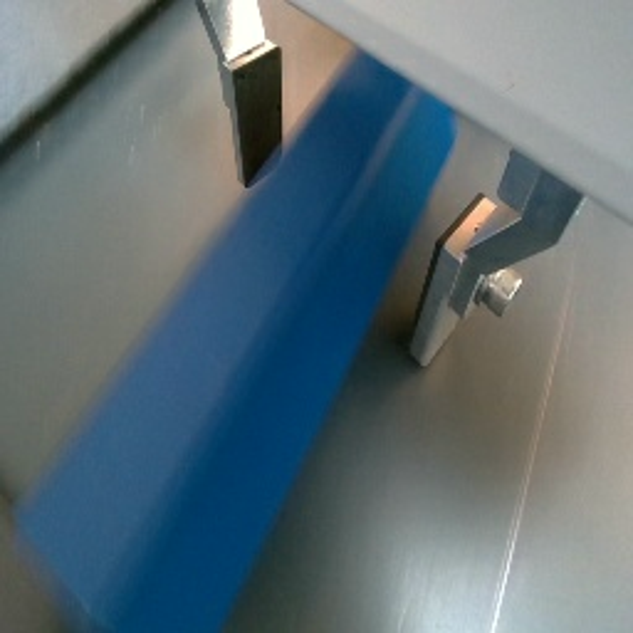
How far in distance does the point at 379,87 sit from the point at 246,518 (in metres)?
0.102

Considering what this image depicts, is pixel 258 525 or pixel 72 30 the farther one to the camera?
pixel 72 30

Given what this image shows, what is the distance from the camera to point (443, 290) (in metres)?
0.108

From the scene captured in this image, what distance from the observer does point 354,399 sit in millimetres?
129

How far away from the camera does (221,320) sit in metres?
0.090

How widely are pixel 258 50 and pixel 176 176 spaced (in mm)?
72

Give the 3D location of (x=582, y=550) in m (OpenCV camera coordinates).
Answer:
(0.076, 0.048, 0.107)

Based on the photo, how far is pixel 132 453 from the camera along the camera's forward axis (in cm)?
7.8

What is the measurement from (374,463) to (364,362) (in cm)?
2.7

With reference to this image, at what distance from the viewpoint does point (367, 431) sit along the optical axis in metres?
0.124

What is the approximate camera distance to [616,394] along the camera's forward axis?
12.4cm

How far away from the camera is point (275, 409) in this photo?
91 mm

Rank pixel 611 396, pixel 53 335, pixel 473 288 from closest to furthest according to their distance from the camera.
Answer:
pixel 473 288, pixel 611 396, pixel 53 335

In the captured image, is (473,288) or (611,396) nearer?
(473,288)

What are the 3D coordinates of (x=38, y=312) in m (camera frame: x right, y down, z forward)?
(-0.107, -0.002, 0.152)

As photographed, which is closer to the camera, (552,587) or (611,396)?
(552,587)

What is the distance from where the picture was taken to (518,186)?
3.51 inches

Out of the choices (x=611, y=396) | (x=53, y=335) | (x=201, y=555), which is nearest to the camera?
(x=201, y=555)

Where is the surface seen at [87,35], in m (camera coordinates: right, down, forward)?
(-0.122, -0.117, 0.211)

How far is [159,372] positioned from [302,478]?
0.054 metres

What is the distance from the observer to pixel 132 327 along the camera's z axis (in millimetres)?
146

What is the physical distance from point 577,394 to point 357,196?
8.9 centimetres

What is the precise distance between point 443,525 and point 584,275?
92 millimetres
